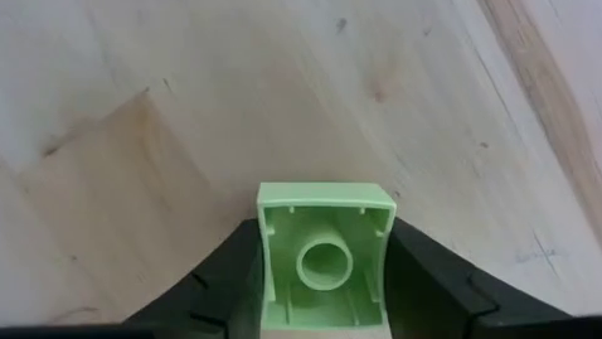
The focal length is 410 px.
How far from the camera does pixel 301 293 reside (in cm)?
10.2

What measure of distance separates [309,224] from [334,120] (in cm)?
3.1

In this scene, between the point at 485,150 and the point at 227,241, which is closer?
the point at 227,241

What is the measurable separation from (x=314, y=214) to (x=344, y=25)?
5.1 cm

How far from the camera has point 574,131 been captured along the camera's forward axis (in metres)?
0.12

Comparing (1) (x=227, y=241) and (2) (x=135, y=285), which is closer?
(1) (x=227, y=241)

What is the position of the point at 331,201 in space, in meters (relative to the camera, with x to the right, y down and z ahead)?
(0.007, 0.007, 0.093)

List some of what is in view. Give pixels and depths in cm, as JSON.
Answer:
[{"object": "small pale green block", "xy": [326, 253], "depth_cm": 10.1}]

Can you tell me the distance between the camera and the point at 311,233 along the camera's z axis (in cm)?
9.7

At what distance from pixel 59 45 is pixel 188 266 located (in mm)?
69

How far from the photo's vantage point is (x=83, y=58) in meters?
0.11

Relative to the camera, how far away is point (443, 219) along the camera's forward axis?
0.397 feet

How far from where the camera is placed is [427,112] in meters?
0.12

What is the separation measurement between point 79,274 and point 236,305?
0.08 m

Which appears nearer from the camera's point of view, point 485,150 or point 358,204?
point 358,204

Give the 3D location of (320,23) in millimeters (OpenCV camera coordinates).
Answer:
(5, -39, 109)

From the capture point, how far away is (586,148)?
4.73 inches

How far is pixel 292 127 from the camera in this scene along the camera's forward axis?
0.371 feet
